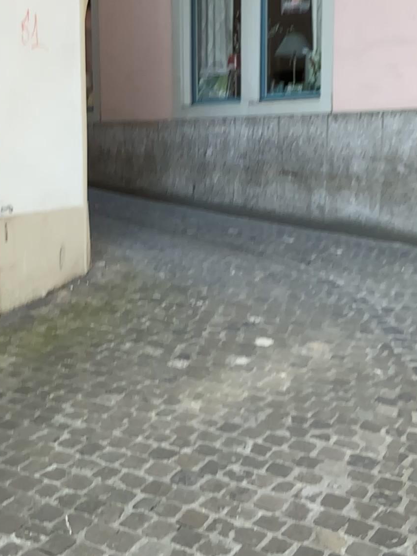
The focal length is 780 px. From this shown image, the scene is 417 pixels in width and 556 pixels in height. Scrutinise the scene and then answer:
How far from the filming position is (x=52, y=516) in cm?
249

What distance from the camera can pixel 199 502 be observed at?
256 cm

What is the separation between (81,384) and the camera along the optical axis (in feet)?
11.7

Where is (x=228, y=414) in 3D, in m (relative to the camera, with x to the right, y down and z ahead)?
(0.08, 0.56, 3.22)

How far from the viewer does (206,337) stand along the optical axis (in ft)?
13.8

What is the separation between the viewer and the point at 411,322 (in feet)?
14.7

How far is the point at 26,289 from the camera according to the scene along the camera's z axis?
16.1 feet

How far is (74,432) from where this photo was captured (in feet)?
10.1

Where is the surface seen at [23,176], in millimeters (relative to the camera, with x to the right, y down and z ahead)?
(-1173, -647, 4986)

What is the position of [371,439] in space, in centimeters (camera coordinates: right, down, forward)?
(62, 62, 299)

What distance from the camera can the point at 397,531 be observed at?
2378 millimetres

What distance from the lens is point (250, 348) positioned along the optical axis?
403 centimetres
